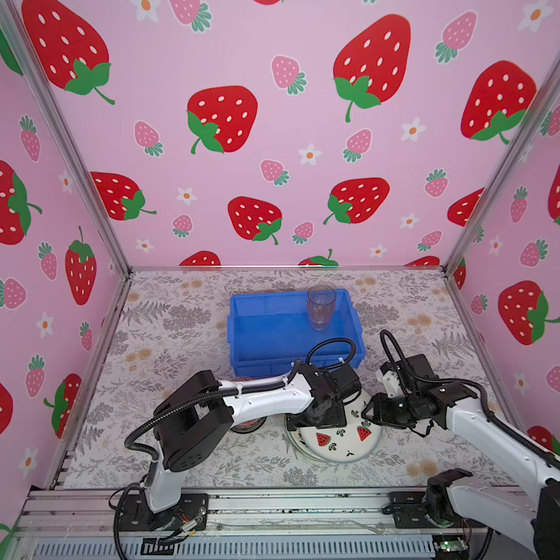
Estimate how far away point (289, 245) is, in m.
1.201
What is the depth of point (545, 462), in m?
0.457
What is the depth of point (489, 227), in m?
1.089
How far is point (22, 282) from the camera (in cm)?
75.7
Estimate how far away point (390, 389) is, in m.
0.792
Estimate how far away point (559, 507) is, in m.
0.405
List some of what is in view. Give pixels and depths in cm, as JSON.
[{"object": "pink transparent cup", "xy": [321, 298], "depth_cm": 104.8}, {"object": "aluminium base rail", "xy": [52, 523], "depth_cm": 74.3}]
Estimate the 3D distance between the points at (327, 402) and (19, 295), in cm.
69.9
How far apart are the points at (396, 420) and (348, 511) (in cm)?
24.0
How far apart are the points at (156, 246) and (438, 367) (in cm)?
99.6
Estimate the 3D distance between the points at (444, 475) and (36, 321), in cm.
96.4
